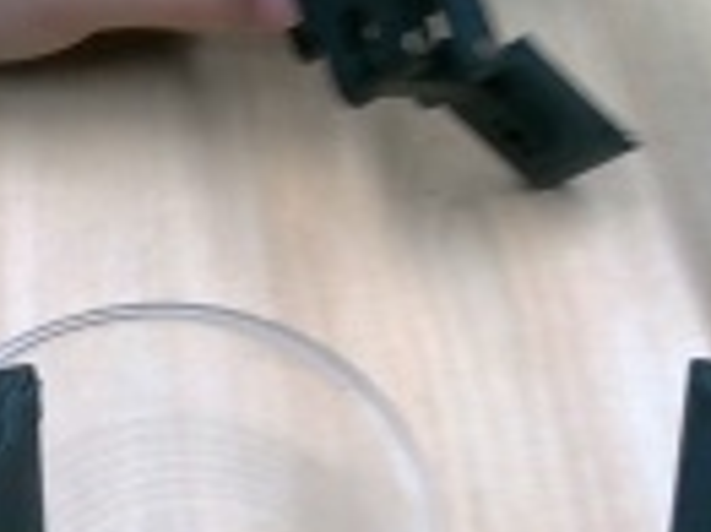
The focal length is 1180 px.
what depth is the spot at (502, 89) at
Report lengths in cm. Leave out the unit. 25.5
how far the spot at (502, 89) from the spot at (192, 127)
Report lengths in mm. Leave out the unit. 84
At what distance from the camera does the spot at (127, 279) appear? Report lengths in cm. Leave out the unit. 27.0
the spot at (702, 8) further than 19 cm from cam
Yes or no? Yes.
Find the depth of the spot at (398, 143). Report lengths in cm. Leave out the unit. 29.4
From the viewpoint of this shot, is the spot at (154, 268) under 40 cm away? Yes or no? Yes.
